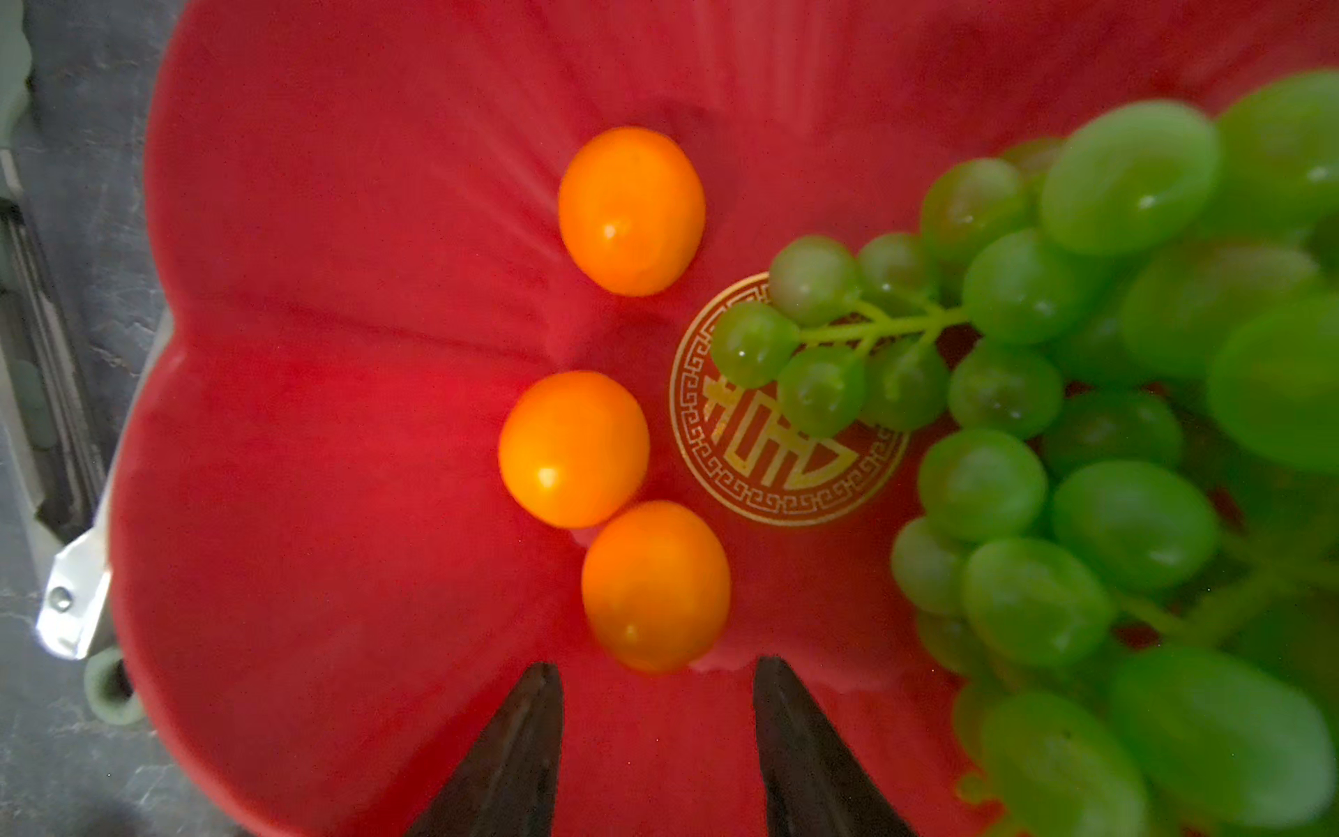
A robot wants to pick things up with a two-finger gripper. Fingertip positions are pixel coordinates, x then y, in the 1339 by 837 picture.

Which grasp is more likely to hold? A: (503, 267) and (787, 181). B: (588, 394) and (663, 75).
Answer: A

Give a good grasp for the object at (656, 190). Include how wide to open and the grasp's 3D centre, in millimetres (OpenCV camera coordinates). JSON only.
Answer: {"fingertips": [[545, 287], [746, 187]], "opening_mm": 55, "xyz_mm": [-3, -41, 117]}

